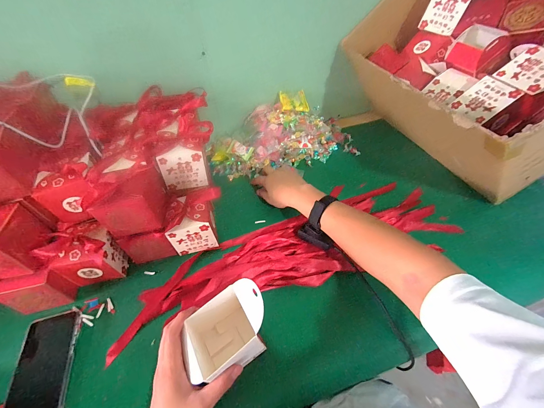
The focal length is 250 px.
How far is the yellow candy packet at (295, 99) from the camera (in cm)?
66.8
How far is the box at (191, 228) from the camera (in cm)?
49.3
